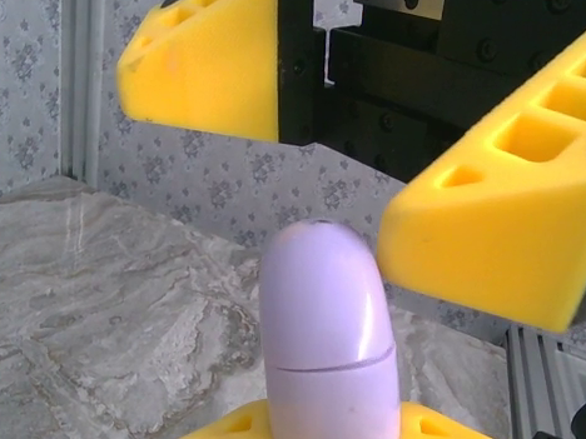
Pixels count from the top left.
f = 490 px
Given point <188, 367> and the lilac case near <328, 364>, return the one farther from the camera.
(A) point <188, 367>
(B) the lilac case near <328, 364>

A

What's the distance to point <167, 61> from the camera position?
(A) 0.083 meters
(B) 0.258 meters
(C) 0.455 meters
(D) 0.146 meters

D

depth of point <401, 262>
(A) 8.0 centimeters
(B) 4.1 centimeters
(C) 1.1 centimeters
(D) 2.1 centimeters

A

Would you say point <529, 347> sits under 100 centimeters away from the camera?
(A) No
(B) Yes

B

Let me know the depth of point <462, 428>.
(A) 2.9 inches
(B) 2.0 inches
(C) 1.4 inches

A

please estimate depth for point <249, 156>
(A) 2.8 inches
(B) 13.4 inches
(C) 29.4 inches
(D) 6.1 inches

C

